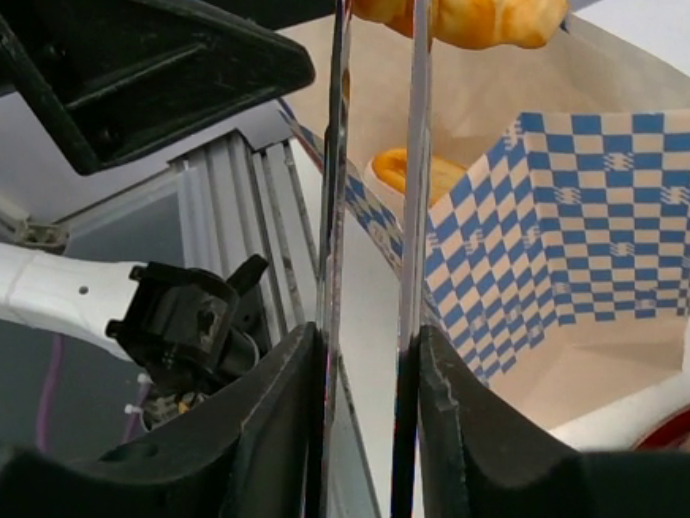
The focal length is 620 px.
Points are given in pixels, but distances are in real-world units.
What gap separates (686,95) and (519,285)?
0.410ft

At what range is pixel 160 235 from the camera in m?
0.727

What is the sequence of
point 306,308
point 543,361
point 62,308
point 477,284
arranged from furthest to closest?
point 306,308 → point 62,308 → point 543,361 → point 477,284

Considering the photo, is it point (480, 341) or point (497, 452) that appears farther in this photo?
point (480, 341)

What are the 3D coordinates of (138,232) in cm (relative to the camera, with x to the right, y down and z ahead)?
(-24.0, -3.1, 74.4)

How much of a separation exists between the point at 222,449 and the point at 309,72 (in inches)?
6.31

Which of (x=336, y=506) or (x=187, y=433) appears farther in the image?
(x=336, y=506)

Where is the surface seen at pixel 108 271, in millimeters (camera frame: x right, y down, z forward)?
(-176, 10, 477)

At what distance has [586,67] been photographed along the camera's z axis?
0.297 meters

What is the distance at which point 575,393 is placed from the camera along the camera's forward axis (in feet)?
1.410

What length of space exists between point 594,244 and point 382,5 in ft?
0.658

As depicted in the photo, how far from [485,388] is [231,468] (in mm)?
46

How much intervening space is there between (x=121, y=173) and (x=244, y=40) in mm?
606

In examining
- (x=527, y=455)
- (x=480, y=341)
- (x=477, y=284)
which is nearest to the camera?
(x=527, y=455)

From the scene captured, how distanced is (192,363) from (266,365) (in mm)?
361

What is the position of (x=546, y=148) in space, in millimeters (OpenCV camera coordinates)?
(88, -48, 264)

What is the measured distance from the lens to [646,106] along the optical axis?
0.263 meters

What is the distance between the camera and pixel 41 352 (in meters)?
0.691

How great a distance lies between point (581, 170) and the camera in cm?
26.8

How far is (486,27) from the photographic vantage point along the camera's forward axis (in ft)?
0.507

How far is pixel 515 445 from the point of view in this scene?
0.077m

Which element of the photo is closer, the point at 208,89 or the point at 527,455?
the point at 527,455

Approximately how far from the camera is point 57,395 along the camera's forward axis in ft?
2.132
